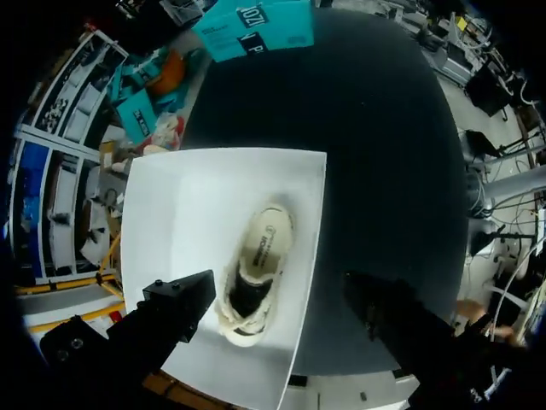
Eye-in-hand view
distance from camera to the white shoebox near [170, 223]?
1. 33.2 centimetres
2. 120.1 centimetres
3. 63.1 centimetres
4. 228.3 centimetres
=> 1. 33.2 centimetres
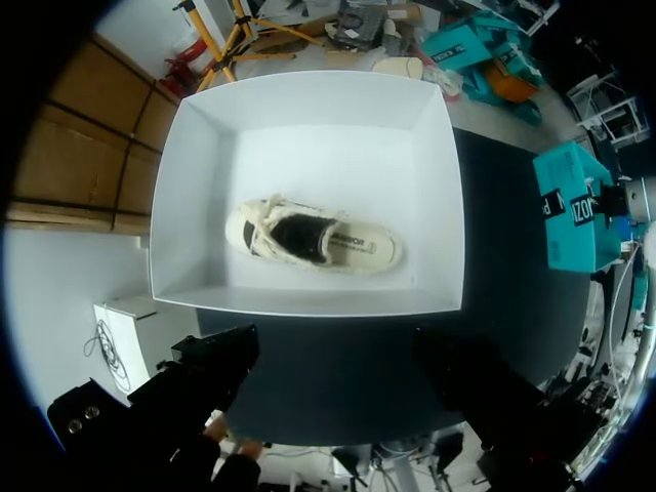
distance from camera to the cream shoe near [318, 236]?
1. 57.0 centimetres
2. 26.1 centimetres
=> 2. 26.1 centimetres
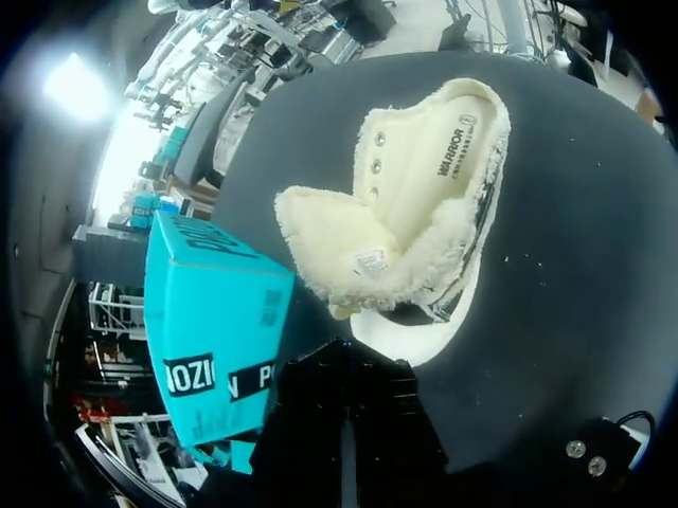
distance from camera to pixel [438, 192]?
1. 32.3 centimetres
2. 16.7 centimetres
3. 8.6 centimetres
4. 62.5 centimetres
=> 2. 16.7 centimetres
